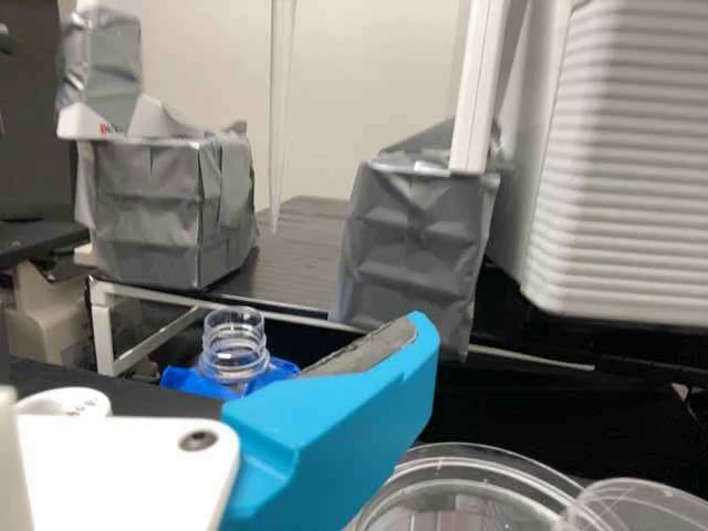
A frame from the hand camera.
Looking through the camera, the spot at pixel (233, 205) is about 15.8 in away.
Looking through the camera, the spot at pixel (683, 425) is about 21.2 in away.
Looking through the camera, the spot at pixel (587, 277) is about 10.3 in away.
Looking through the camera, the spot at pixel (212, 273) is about 15.3 in away.
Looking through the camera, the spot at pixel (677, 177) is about 9.6 in away.
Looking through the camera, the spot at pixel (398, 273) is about 12.1 in away.
